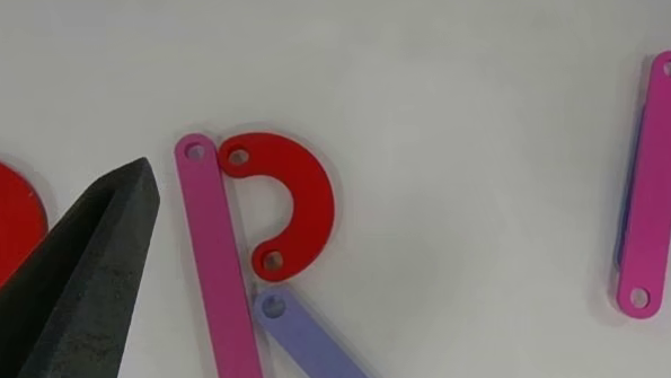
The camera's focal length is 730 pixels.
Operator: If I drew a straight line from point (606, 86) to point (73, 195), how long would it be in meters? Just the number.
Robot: 0.259
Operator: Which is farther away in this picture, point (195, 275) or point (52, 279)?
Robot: point (195, 275)
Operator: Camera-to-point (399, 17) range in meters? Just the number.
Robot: 0.365
